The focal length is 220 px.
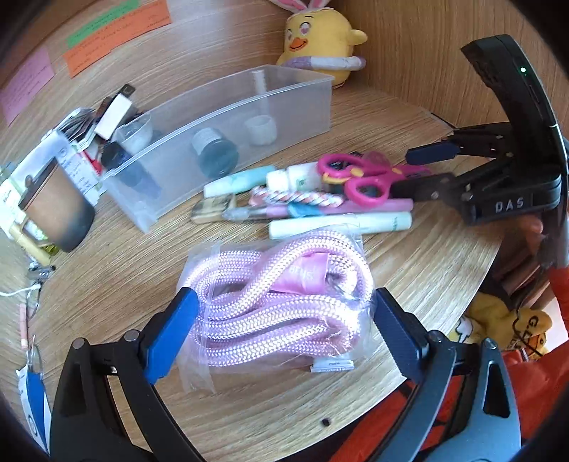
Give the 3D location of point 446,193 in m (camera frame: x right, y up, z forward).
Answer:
(0.106, 0.024, 0.112)

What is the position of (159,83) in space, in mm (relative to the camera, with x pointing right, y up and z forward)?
(-232, 271, 288)

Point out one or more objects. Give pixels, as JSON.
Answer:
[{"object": "clear plastic bin", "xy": [227, 117]}, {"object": "brown cup", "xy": [57, 210]}]

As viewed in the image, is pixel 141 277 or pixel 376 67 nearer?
pixel 141 277

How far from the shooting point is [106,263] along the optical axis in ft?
0.579

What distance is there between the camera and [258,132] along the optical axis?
20.2 cm

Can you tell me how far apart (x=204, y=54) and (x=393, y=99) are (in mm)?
363

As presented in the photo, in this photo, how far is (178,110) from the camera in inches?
10.13

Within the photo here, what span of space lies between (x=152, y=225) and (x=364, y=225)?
0.200 metres

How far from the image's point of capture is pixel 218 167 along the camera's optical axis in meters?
0.206

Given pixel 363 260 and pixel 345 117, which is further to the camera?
pixel 345 117

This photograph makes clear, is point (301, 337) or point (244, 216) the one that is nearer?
point (301, 337)

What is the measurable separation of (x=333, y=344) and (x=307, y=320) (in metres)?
0.018

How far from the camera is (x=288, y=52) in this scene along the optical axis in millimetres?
306

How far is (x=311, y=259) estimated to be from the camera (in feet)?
0.356

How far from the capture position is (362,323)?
93 millimetres

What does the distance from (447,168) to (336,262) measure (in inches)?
7.90

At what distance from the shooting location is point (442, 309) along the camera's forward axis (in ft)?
0.370
